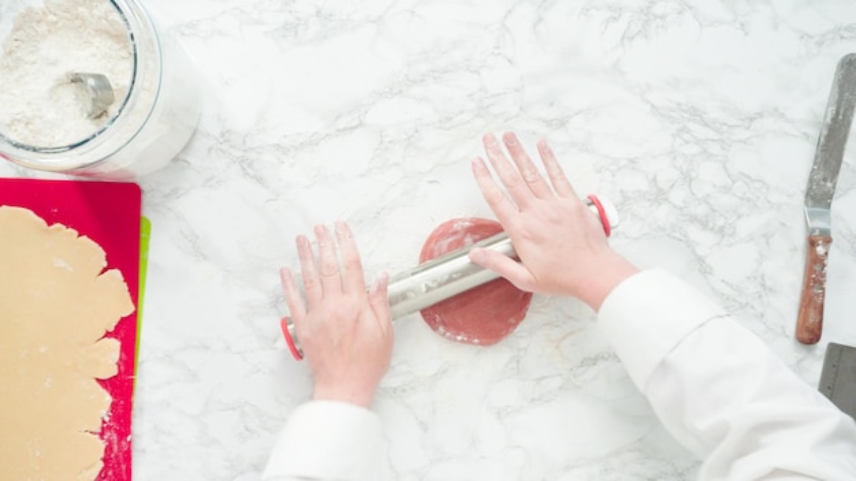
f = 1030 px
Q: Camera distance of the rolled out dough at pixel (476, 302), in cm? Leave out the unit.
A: 115.1
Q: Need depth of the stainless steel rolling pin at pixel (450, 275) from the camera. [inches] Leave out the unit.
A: 43.7
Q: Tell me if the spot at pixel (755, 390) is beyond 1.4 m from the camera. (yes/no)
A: no
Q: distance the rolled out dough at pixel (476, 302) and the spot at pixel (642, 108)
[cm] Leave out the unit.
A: 29.4
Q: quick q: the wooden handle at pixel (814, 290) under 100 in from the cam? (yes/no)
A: yes
